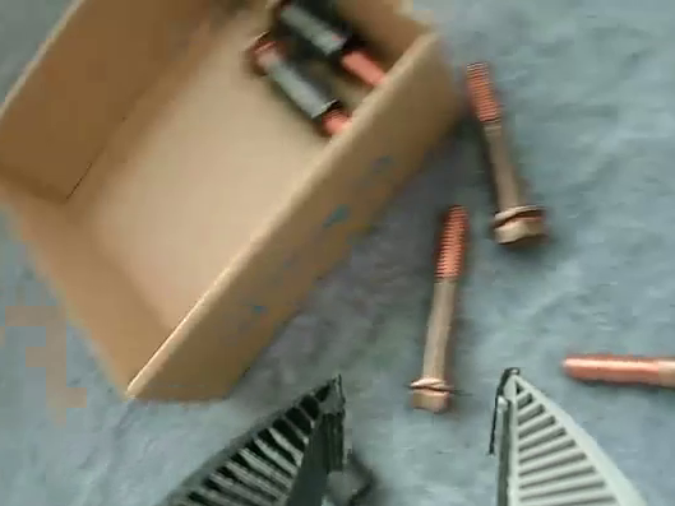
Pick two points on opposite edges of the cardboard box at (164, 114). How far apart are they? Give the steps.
Real span ≈ 15.4 cm
Edges: (58, 25), (337, 261)
Apparent span = √((337 - 58)² + (261 - 25)²) = 365 px
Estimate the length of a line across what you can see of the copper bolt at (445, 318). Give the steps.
Real span ≈ 7.2 cm
Edges: (427, 409), (466, 216)
Apparent span = √((466 - 427)² + (409 - 216)²) = 197 px
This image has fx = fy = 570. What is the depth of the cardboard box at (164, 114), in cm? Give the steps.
Depth = focal length · real span / apparent span = 570 · 15.4 / 365 = 24.0 cm
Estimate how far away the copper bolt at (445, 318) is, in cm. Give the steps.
Depth = focal length · real span / apparent span = 570 · 7.2 / 197 = 20.8 cm
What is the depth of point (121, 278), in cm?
26.4
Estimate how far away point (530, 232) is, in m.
0.193
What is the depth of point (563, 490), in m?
0.091
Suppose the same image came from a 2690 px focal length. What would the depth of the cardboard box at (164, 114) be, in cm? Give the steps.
Depth = focal length · real span / apparent span = 2690 · 15.4 / 365 = 113.5 cm
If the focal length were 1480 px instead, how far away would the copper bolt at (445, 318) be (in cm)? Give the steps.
Depth = focal length · real span / apparent span = 1480 · 7.2 / 197 = 54.1 cm
